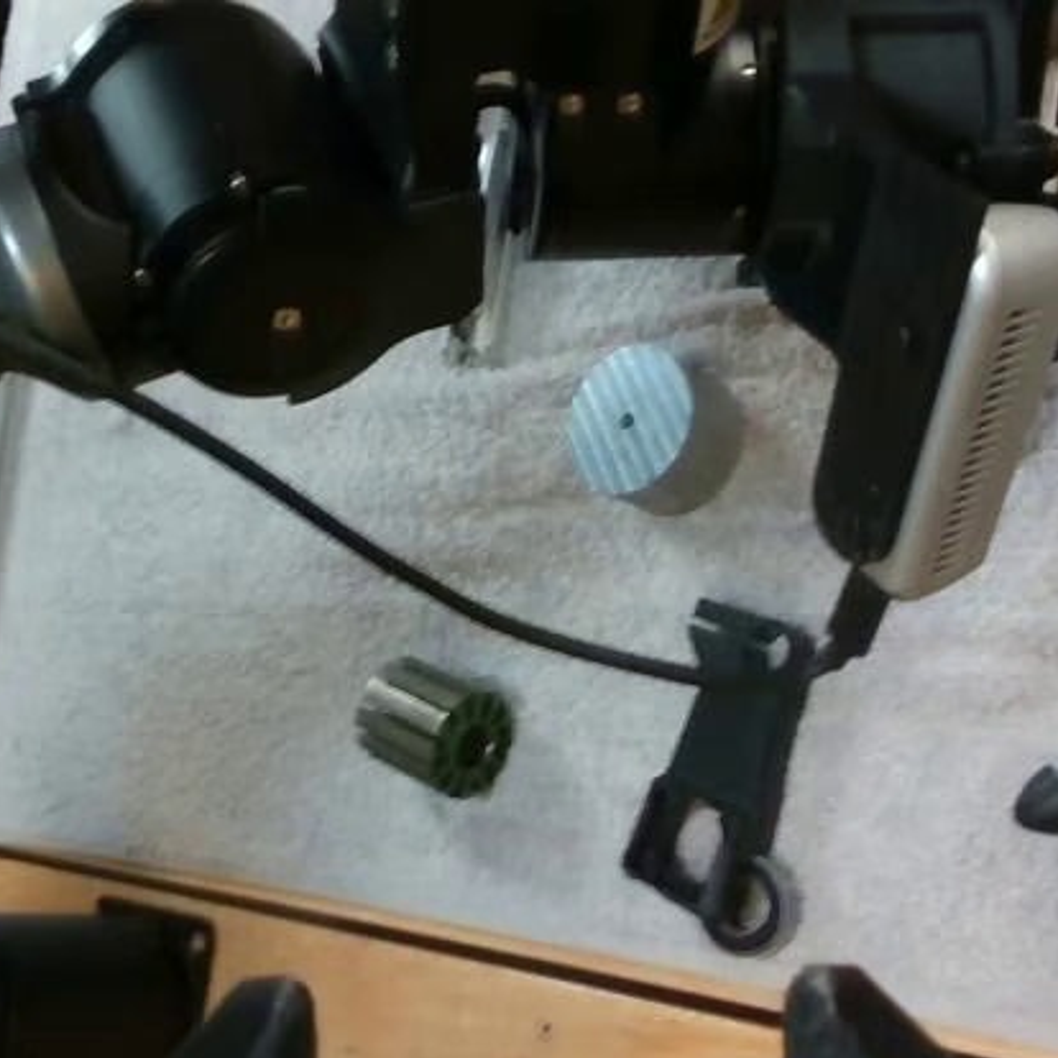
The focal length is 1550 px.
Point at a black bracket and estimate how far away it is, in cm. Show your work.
Pixel: (732, 765)
Endpoints: (697, 912), (781, 625)
Span in pixels = √((781 − 697)² + (912 − 625)²) = 299 px
True span ≈ 9.0 cm
Depth = focal length × true span / span in pixels = 1550 × 9.0 / 299 = 46.7 cm
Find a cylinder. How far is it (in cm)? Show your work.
Pixel: (435, 727)
Endpoints: (364, 690), (503, 760)
Span in pixels = √((503 − 364)² + (760 − 690)²) = 156 px
True span ≈ 5.4 cm
Depth = focal length × true span / span in pixels = 1550 × 5.4 / 156 = 53.7 cm
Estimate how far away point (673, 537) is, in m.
0.511
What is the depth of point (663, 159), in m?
0.330
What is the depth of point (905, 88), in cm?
31.4
